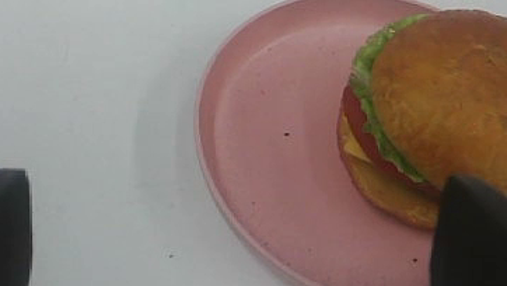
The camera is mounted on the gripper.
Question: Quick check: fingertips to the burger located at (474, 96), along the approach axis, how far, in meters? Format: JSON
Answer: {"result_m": 0.189}

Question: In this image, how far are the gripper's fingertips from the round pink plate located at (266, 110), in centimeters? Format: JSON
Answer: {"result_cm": 30.4}

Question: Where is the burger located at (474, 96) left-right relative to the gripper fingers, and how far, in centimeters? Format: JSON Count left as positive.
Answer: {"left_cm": -11.2}

